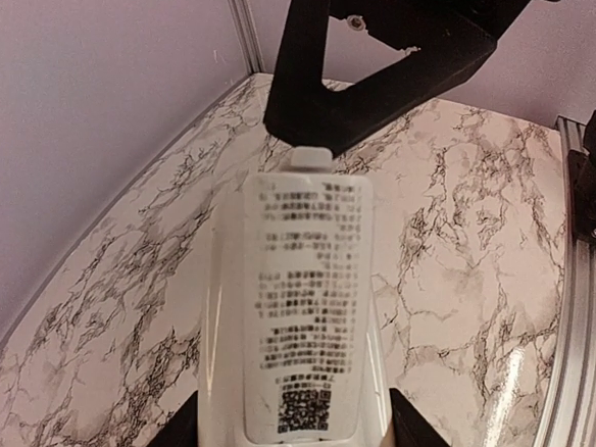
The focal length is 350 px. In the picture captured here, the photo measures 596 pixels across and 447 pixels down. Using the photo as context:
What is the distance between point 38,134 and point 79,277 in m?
0.244

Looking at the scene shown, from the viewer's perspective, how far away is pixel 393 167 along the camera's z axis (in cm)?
51.1

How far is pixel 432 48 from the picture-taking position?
80 millimetres

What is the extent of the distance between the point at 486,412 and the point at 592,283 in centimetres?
22.6

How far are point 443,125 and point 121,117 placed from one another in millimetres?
589

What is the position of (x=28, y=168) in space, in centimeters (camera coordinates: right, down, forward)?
(-43.6, -9.0, 43.5)

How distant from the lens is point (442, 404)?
0.290 metres

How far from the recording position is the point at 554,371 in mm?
277

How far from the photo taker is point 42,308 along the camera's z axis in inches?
17.50

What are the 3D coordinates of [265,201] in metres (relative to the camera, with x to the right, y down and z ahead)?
(-0.006, -0.004, 0.060)

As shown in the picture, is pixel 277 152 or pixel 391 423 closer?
pixel 391 423

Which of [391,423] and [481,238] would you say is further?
[481,238]

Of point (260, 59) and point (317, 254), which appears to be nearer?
point (317, 254)

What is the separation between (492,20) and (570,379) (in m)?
0.377

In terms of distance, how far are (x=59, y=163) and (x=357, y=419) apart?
0.609 meters

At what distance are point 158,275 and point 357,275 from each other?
1.455 feet

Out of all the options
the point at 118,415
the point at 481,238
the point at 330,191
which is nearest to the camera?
the point at 330,191

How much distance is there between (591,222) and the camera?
0.370 m

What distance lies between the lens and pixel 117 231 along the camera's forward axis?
1.723ft

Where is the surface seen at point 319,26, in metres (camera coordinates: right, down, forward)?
(0.005, -0.048, 0.074)

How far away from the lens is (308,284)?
0.207ft

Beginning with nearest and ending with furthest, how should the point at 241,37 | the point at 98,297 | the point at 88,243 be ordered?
the point at 98,297 → the point at 88,243 → the point at 241,37

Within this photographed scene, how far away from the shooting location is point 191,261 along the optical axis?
0.457m
